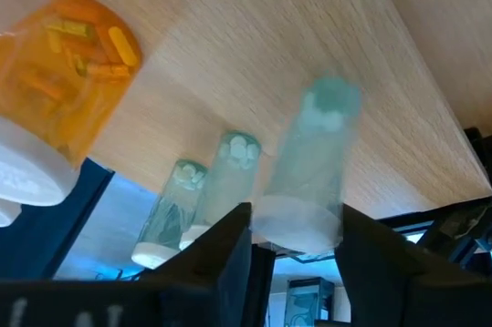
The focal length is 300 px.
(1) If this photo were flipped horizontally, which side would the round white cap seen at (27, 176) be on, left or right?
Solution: right
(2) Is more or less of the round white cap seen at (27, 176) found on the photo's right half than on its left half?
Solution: less
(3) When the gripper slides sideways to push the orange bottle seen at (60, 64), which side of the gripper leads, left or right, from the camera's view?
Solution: left
